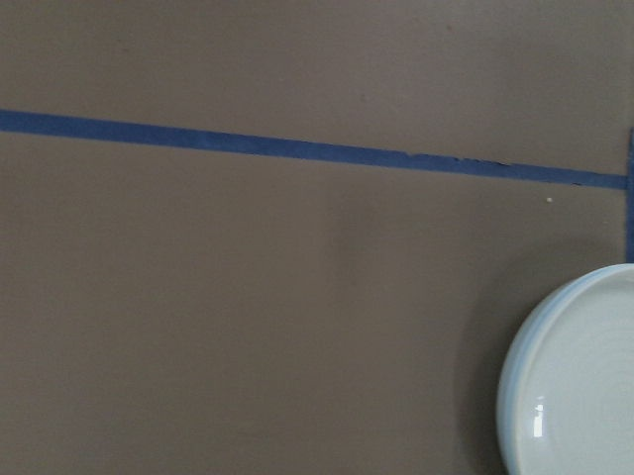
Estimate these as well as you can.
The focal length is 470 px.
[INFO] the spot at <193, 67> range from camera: 24.6 cm
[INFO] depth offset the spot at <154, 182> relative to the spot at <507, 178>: -5.9 cm
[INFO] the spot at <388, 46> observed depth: 27.6 cm
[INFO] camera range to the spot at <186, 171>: 24.5 cm
